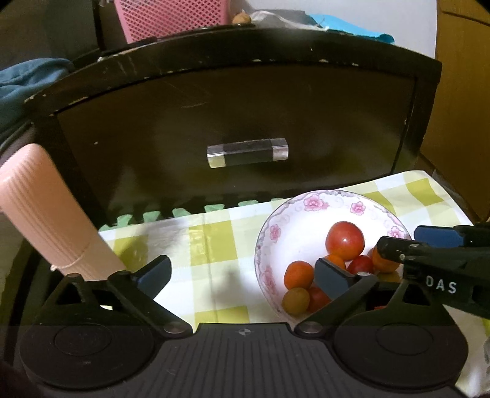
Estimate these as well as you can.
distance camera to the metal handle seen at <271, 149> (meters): 0.245
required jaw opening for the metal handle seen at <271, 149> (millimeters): 26
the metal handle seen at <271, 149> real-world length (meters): 0.089
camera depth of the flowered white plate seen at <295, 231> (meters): 0.262
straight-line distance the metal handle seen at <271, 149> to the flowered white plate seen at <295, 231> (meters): 0.097
